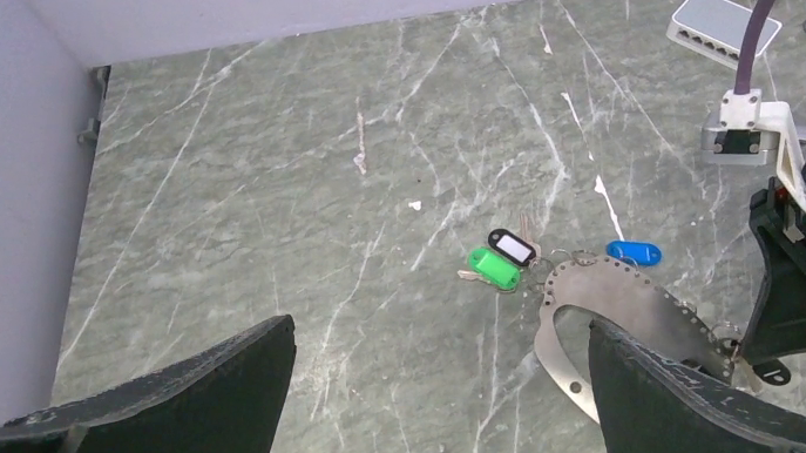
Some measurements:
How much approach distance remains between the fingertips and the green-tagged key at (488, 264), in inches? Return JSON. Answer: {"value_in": 8.0}
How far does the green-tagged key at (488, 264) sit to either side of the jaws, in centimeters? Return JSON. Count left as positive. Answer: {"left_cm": -2.8}
